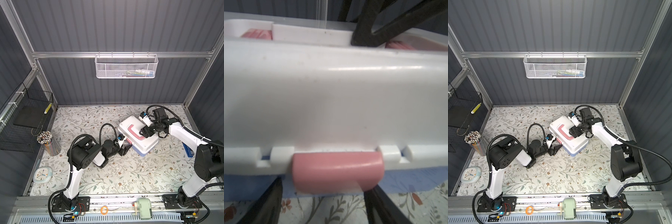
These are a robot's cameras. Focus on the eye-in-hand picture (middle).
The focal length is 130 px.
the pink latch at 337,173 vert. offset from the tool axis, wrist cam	33 millimeters up
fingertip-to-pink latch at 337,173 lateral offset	8 millimeters right
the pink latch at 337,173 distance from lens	65 millimeters
